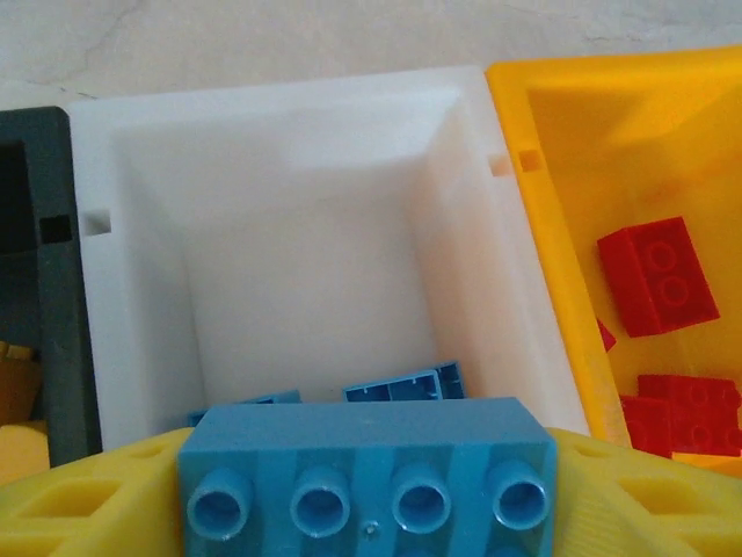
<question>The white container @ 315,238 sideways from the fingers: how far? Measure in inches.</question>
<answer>0.8 in to the left</answer>
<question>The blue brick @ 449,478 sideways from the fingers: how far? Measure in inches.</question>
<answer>0.5 in to the right</answer>
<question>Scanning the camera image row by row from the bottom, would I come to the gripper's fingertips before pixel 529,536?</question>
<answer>no</answer>
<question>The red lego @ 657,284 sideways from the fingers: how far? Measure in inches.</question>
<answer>5.1 in to the right</answer>
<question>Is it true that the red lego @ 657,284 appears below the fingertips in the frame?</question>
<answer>no</answer>
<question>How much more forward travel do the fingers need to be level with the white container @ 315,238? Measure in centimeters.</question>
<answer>about 11.8 cm</answer>
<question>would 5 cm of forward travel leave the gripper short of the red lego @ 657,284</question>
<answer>yes</answer>
